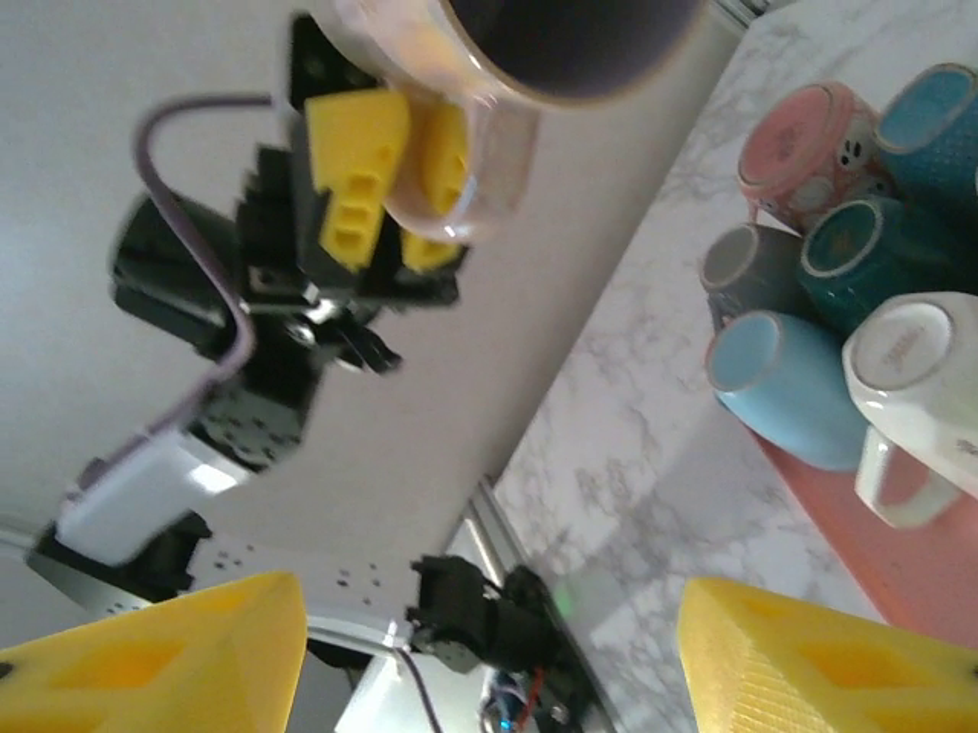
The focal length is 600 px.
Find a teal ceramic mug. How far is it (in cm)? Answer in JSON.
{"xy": [775, 373], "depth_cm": 34.7}
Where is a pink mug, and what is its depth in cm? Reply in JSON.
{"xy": [810, 156], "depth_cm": 37.5}
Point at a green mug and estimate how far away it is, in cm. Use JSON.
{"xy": [877, 248], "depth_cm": 31.0}
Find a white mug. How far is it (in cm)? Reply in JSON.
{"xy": [911, 355], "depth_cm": 26.7}
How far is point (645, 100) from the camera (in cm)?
80.1
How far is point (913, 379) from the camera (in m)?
0.260
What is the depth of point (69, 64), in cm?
61.3
